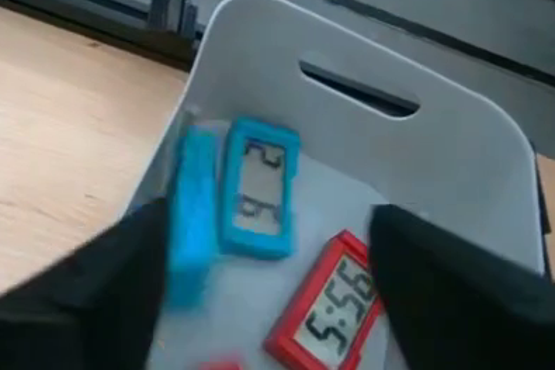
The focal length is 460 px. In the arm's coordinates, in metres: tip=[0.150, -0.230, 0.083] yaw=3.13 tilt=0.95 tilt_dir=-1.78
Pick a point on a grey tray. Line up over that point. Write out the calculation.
Grey tray: pixel (443, 142)
Going straight down, the gripper lands at: (197, 298)
Error right in the picture ~ 0.099 m
Error up in the picture ~ 0.063 m
Picture right, in the arm's axes = (cos(yaw), sin(yaw)) = (cos(3.13), sin(3.13)) = (-1.000, 0.012)
Picture up, in the arm's axes = (-sin(yaw), cos(yaw)) = (-0.012, -1.000)
Move = error right * picture right + error up * picture up = 0.099 * (-1.000, 0.012) + 0.063 * (-0.012, -1.000) = (-0.100, -0.062) m
New position = tip + move = (0.150, -0.230) + (-0.100, -0.062) = (0.050, -0.292) m
Distance to move = sqrt((-0.100)**2 + (-0.062)**2) = 0.118 m
Lined up before moving (within 0.02 m)? 0.118 >= 0.02, so no
